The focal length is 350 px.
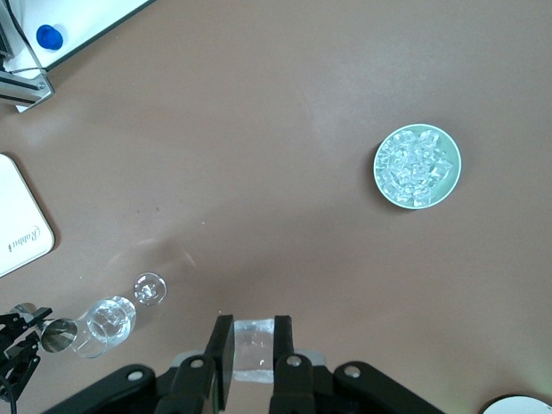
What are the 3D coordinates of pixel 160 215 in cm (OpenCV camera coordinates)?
(-22.2, 1.5, 66.3)

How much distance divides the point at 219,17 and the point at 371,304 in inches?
22.97

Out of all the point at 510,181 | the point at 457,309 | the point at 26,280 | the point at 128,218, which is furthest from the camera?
the point at 26,280

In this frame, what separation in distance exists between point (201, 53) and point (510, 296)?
69.8cm

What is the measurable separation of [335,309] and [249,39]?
511 mm

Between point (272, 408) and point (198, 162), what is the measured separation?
586 millimetres

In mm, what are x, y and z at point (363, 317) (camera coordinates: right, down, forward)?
(164, 207, 642)

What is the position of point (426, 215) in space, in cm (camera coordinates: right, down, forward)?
(26.5, 1.4, 60.2)

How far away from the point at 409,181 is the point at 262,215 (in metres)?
0.262

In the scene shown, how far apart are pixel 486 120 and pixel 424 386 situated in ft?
1.630

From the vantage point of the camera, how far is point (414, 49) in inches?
22.32

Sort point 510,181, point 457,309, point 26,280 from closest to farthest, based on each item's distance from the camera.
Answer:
point 510,181, point 457,309, point 26,280

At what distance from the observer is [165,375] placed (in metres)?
0.118

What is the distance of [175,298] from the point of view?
685 mm

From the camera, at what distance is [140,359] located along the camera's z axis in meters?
0.714

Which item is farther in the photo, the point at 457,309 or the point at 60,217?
the point at 60,217

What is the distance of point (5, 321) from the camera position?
0.493m

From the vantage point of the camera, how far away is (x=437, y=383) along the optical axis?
2.108 ft

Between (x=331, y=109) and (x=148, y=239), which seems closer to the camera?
(x=331, y=109)

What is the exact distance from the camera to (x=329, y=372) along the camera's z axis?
0.117 m

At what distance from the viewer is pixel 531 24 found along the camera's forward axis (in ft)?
1.774

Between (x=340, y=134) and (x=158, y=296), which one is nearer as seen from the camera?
(x=340, y=134)

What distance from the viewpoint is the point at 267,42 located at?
594 mm
